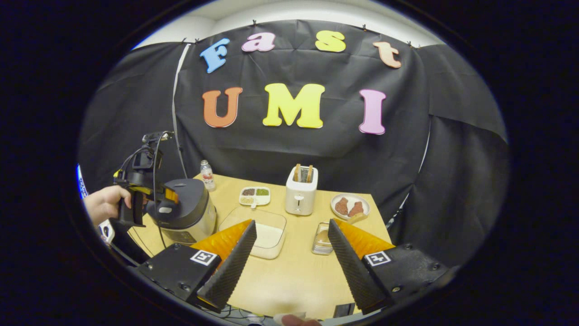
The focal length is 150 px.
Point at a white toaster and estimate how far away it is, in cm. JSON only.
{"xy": [300, 189], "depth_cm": 55.8}
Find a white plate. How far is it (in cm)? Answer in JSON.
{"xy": [353, 197], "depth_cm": 71.0}
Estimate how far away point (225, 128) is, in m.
0.884
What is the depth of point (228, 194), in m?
0.743
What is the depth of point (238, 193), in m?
0.759
